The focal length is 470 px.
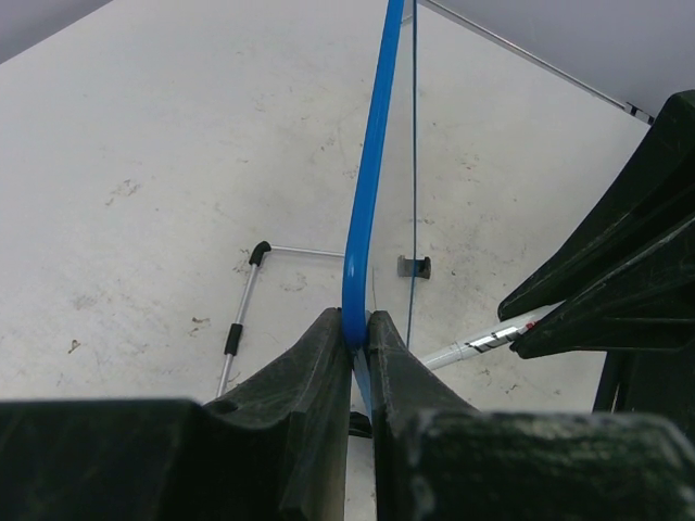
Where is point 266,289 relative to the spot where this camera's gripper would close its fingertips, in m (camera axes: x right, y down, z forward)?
(-0.077, 0.008, 0.287)

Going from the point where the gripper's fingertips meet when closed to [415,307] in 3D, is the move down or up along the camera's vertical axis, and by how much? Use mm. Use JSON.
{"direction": "down", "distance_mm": 27}

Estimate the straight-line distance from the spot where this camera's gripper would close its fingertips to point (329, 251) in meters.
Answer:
0.320

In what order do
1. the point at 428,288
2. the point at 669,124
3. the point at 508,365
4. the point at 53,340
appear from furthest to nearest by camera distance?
1. the point at 428,288
2. the point at 508,365
3. the point at 53,340
4. the point at 669,124

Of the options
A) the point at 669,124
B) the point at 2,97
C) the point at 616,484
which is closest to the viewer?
the point at 616,484

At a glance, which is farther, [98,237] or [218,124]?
[218,124]

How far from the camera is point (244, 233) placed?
1.515ft

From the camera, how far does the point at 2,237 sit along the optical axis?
42.2 cm

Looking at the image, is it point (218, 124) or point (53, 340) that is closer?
point (53, 340)

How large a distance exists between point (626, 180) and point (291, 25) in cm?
55.4

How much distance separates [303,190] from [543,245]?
0.892 feet

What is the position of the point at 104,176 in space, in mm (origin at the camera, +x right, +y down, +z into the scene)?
(-235, -82, 469)

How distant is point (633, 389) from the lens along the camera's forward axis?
440 mm

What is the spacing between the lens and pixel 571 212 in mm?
546

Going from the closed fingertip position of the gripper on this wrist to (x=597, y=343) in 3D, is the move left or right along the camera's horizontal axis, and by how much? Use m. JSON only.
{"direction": "right", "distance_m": 0.110}

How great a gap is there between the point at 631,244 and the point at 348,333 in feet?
0.476

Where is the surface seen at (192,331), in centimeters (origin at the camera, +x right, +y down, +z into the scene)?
(-13.1, 6.1, 40.6)

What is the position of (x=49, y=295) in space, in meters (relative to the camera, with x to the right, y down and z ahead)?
(-0.248, 0.030, 0.403)

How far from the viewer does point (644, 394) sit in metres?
0.438

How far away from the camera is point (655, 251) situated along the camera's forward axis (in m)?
0.177

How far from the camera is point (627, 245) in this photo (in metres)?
0.195

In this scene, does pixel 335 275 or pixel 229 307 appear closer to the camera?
pixel 229 307

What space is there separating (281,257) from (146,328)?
0.436 ft

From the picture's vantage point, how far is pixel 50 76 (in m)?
0.521

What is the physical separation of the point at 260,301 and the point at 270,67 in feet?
1.026

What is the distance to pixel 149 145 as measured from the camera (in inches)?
19.50

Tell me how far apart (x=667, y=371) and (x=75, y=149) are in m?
0.635
